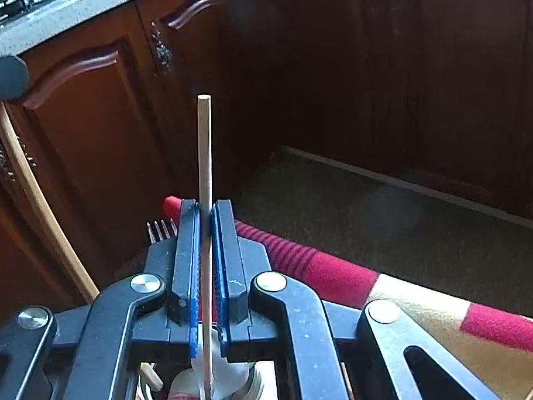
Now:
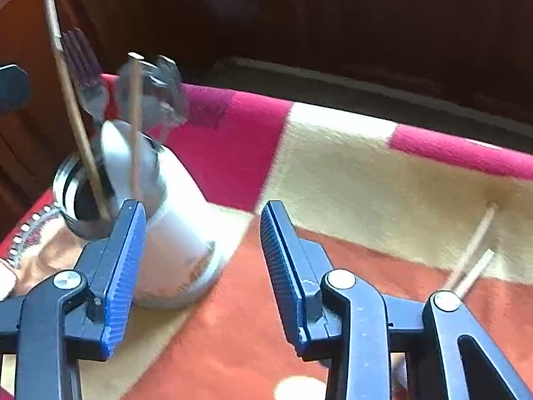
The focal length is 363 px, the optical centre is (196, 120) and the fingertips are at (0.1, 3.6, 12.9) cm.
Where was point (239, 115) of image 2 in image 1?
[319, 277]
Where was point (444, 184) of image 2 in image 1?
[502, 363]
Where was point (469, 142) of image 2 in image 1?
[532, 322]
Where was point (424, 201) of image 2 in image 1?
[481, 377]
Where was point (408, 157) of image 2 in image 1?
[476, 340]
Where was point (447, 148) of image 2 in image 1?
[511, 331]
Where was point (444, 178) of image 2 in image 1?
[504, 358]
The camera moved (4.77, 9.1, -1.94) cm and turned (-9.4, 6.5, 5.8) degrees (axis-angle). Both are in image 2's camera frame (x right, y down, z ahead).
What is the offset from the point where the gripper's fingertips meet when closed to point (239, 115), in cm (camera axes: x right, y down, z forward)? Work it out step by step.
Match in image 1: (319, 277)
Lens distortion: too large to triangulate
Depth by eye ~ 34.7 cm
Right of the camera = (x - centre x) * depth / focal length = (239 - 196) * 34.7 / 363 = 4.1 cm
Down from the camera = (y - centre y) * depth / focal length = (115 - 120) * 34.7 / 363 = -0.5 cm
Offset = (right, down, depth) - fingertips = (4.1, -0.5, 34.7) - (0.1, 3.6, 12.9) = (4.0, -4.1, 21.8) cm
Is that point where the fingertips would close? no
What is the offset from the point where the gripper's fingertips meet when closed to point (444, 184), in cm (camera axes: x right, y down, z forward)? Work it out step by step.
Match in image 1: (502, 363)
Lens distortion: too large to triangulate
Depth by eye ~ 23.5 cm
Right of the camera ~ 19.6 cm
Down from the camera ~ 5.0 cm
Offset = (right, down, depth) - fingertips = (19.6, 5.0, 23.5) - (0.1, 3.6, 12.9) = (19.5, 1.4, 10.6) cm
Is that point where the fingertips would close? no
